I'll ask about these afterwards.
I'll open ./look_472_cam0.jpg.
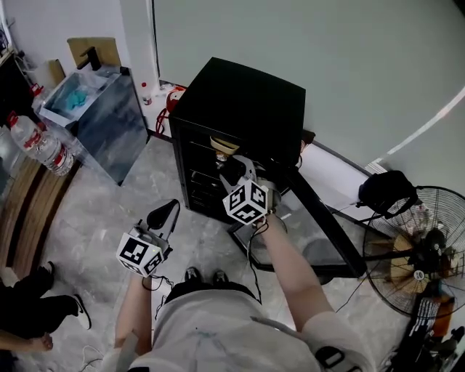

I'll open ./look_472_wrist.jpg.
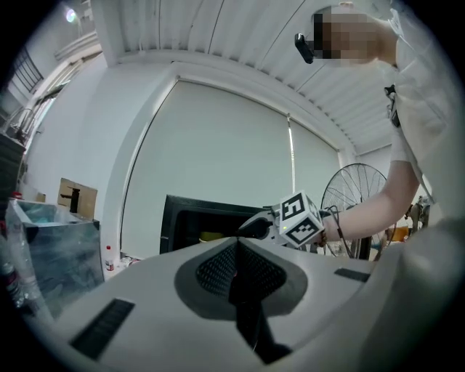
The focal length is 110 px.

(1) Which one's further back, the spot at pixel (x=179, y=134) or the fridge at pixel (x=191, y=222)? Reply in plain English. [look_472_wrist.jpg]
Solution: It would be the spot at pixel (x=179, y=134).
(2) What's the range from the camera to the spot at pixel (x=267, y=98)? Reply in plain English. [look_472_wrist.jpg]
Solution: The camera is 1315 mm from the spot at pixel (x=267, y=98).
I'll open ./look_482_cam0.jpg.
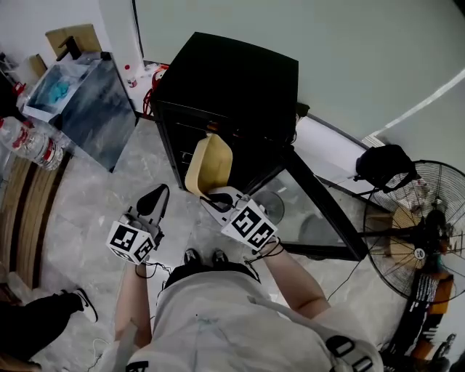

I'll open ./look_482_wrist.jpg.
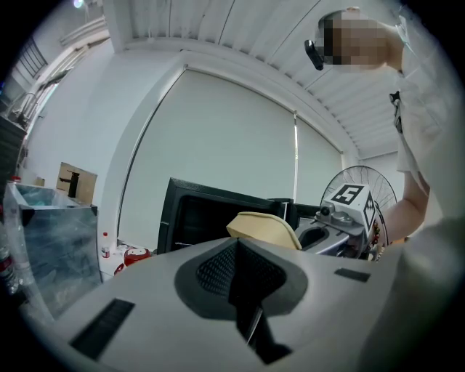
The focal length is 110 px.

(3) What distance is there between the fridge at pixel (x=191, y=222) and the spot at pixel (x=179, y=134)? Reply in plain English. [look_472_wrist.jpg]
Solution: Looks like 930 mm.
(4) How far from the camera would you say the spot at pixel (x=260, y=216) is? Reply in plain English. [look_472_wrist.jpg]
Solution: Around 286 mm.
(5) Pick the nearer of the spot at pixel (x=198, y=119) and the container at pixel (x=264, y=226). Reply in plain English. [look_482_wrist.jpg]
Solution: The container at pixel (x=264, y=226) is the nearer one.
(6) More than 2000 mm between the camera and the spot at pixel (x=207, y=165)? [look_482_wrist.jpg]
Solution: No.
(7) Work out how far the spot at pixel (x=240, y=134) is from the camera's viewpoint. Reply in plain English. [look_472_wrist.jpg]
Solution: Maybe 1153 mm.
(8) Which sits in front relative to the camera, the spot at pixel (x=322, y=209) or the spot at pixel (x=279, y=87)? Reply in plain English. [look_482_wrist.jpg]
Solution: The spot at pixel (x=322, y=209).
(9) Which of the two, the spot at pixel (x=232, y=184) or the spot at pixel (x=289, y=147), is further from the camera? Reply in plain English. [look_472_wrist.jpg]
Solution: The spot at pixel (x=289, y=147), I'd say.
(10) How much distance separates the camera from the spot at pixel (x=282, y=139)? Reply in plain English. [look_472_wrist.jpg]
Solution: Depth: 1354 mm.
